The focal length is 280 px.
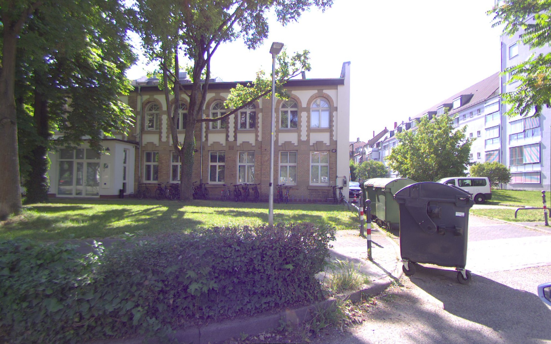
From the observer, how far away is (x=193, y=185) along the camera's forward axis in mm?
19552

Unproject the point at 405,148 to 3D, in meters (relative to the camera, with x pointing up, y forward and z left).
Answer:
(2.82, 32.18, -14.52)

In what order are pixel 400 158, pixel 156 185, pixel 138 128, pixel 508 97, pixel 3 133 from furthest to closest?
pixel 400 158 > pixel 138 128 > pixel 156 185 > pixel 508 97 > pixel 3 133

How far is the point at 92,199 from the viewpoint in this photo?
1506cm

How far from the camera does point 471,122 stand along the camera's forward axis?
42561mm

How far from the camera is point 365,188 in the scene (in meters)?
10.2

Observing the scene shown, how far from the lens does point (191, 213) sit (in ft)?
31.2

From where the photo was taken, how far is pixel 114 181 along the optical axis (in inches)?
733

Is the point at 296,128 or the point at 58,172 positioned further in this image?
the point at 58,172

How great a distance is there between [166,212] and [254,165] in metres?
10.2

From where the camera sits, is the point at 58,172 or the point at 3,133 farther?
the point at 58,172

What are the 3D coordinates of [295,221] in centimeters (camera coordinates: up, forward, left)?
(-130, 811, -50)

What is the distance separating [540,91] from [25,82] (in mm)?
18283

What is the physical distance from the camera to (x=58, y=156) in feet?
67.3

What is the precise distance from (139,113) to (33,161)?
27.3 feet

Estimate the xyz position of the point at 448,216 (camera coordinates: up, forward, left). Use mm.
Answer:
(-592, 4111, -2490)

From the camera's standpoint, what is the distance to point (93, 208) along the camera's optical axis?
10.0 meters

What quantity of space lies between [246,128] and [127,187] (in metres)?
9.28

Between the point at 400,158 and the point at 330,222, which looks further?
the point at 400,158

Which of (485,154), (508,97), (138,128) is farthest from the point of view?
(485,154)

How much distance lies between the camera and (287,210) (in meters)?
10.5

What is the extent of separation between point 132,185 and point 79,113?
8503 millimetres

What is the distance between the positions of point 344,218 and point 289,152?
437 inches
